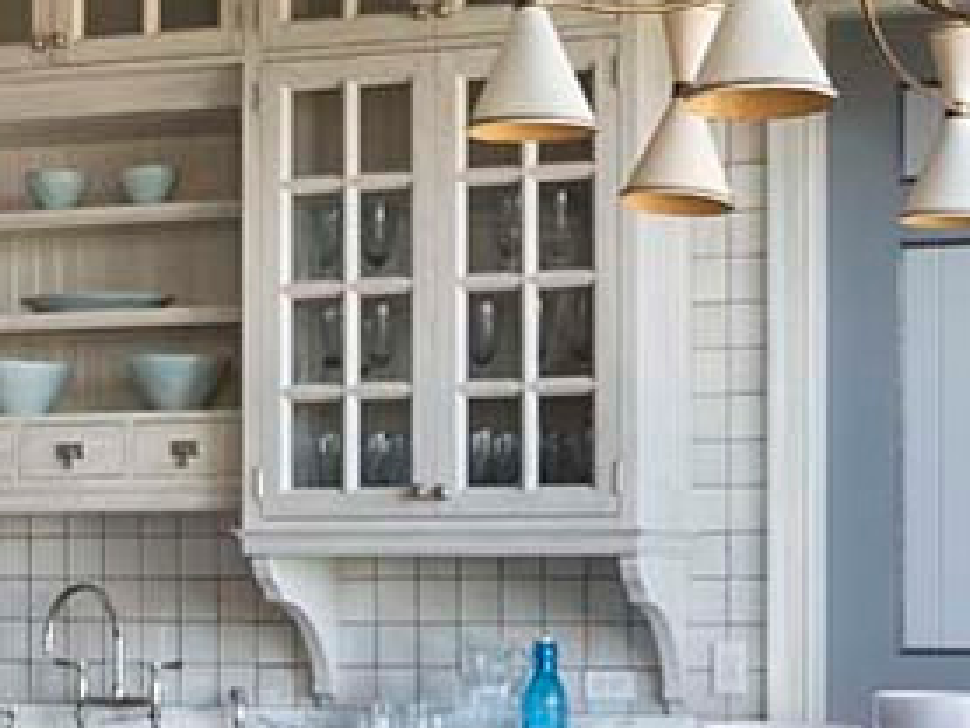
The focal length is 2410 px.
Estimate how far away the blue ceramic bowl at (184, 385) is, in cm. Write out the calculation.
Edges: (128, 367), (228, 368)
Physical size ≈ 22.4 cm
Size in the image = √((228 − 128)² + (368 − 367)²) = 100 px
Depth = focal length × physical size / size in the image = 2410 × 22.4 / 100 = 539.8 cm
